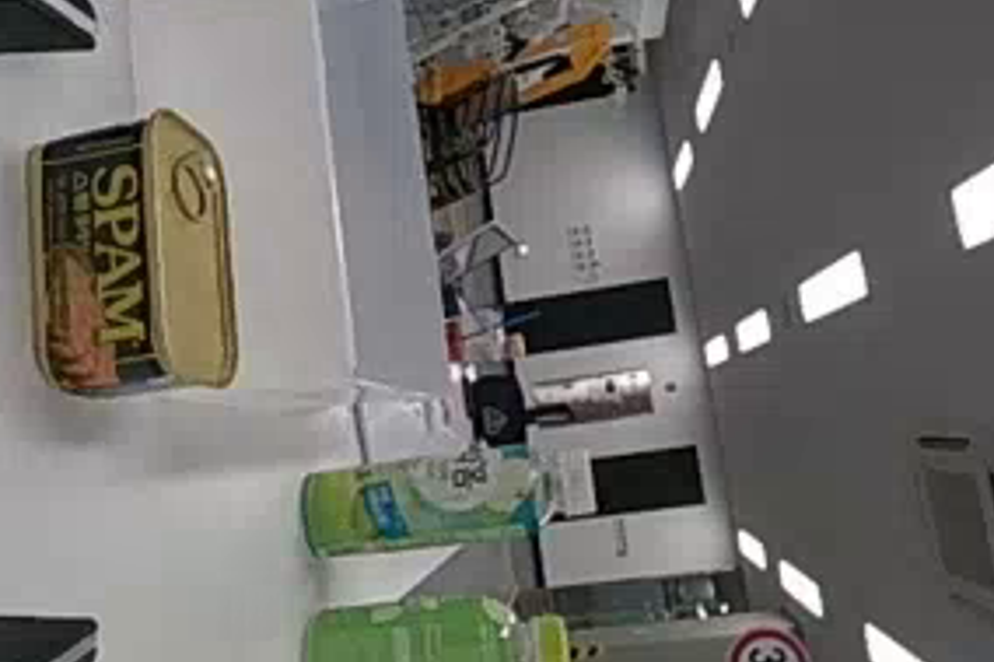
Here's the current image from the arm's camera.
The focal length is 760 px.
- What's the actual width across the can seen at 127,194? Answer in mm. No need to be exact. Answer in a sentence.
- The span of the can seen at 127,194 from edge to edge is 71 millimetres.
